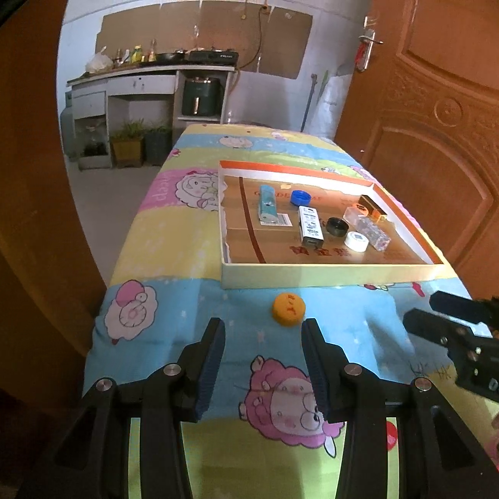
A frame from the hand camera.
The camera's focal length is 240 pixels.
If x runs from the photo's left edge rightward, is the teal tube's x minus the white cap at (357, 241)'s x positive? no
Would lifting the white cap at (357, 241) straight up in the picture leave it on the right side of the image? yes
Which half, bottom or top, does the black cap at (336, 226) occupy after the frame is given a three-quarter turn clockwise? top
